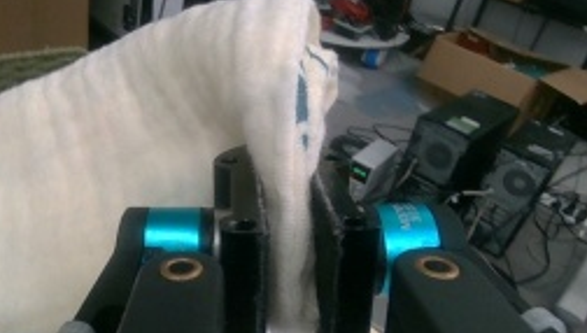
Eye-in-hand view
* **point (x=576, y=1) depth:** 2508mm
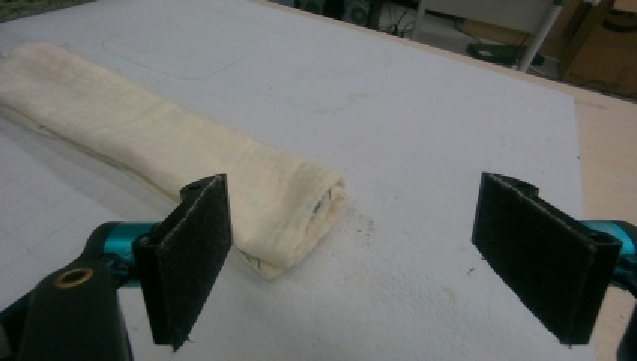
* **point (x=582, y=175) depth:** 260mm
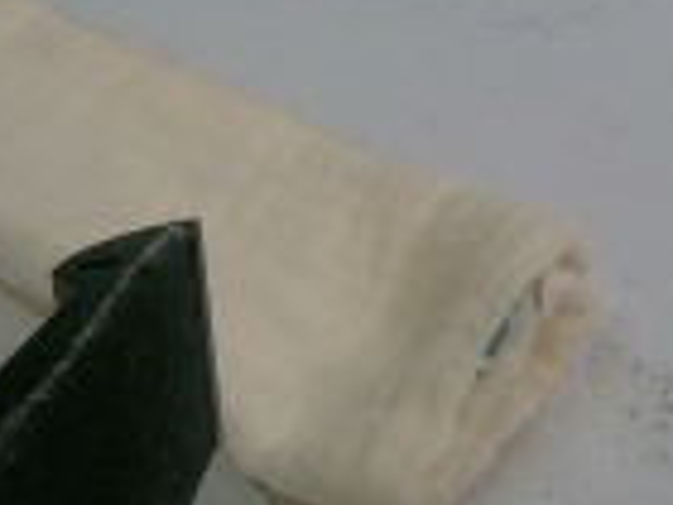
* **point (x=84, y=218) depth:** 199mm
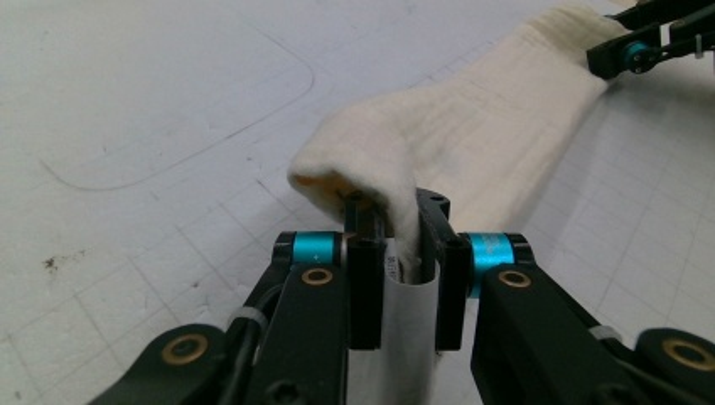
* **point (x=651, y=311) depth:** 153mm
